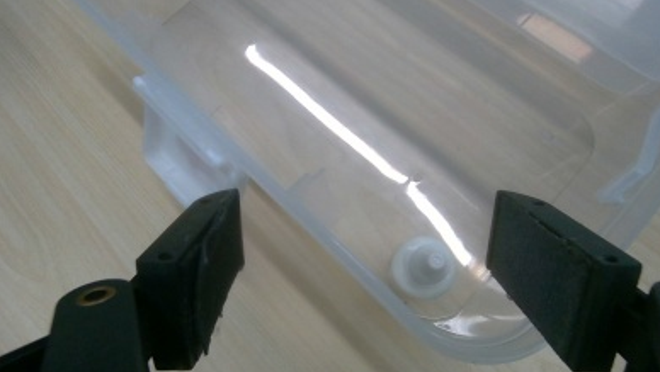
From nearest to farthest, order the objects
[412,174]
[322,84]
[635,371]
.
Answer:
[635,371]
[412,174]
[322,84]

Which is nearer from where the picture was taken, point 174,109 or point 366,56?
point 174,109

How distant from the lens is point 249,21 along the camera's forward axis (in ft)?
0.959

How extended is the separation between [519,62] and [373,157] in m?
0.126

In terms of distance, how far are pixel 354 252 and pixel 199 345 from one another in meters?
0.166

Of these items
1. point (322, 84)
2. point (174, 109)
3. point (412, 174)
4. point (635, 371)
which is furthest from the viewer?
point (322, 84)

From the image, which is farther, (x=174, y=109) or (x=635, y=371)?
(x=174, y=109)

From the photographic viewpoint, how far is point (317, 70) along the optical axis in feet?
0.898

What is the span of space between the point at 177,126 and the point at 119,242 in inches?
5.44

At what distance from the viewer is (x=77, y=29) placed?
12.14 inches

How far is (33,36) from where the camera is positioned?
0.311m

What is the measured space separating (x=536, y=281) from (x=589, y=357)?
1.7 cm

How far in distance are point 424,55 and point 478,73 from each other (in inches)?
1.60

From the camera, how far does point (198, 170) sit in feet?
0.635

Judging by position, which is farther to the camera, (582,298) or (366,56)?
(366,56)

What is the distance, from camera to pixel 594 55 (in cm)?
25.7

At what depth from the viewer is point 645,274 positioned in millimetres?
217

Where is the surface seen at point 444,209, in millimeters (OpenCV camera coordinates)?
(74, 15, 237)

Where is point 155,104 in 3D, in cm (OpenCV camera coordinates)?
(-7.7, -3.6, 16.2)

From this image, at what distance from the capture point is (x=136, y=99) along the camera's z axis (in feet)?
0.929

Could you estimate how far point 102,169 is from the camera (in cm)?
26.9

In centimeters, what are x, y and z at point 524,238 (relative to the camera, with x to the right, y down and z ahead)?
(4.5, 1.2, 8.6)

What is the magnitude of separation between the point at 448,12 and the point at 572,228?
0.247m
